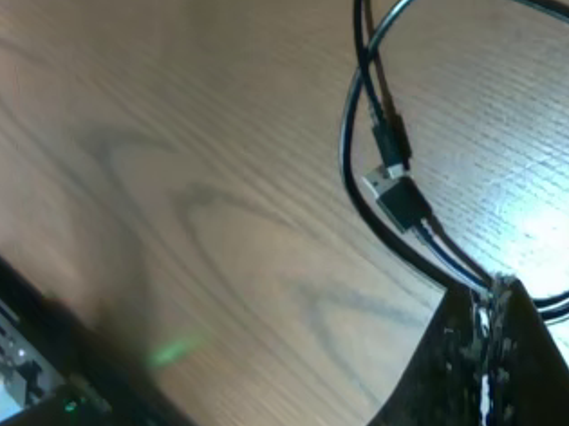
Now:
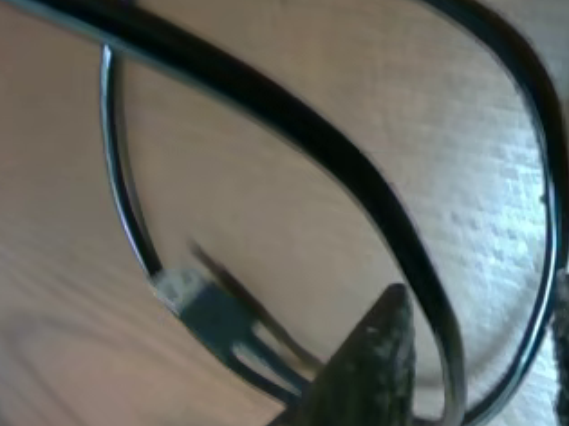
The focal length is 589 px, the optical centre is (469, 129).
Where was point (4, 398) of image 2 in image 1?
[152, 250]
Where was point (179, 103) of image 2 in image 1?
[412, 74]
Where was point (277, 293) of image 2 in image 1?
[439, 207]
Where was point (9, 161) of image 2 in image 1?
[246, 80]
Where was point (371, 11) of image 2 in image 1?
out of view
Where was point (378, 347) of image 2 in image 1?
on the gripper
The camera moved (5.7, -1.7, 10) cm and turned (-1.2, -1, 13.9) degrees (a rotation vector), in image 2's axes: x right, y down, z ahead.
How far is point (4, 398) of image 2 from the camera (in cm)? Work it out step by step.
Match in image 1: (152, 250)
Lens distortion: too large to triangulate
Depth ≈ 29.9 cm
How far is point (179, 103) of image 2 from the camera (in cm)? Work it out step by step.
Match in image 1: (412, 74)
Lens distortion: small
With the camera's turn undone = (412, 74) rotated by (1.2, 1, -13.9) degrees = (409, 76)
Disparity in x = 409 − 179 = 230 px
Pixels from centre = 409 − 469 = -60 px
Depth = (focal length × move right − pixels from centre × move ahead) / disparity = (589 × 5.7 − (-60) × 10) / 230 = (3357.3 − (-600)) / 230 = 3957.3 / 230 = 17.2 cm
